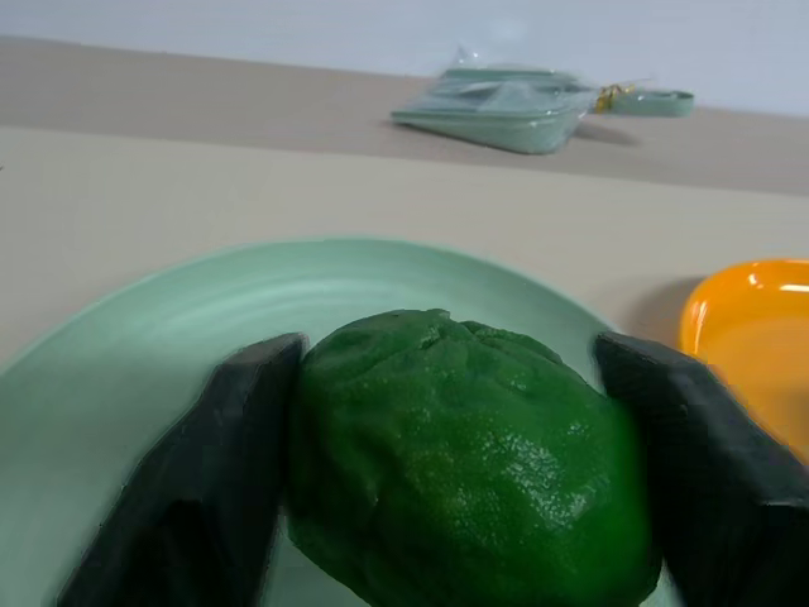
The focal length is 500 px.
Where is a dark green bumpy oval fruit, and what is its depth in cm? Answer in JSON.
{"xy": [464, 474], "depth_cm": 6.3}
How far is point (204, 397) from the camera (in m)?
0.07
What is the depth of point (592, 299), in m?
0.22
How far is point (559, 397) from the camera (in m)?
0.07
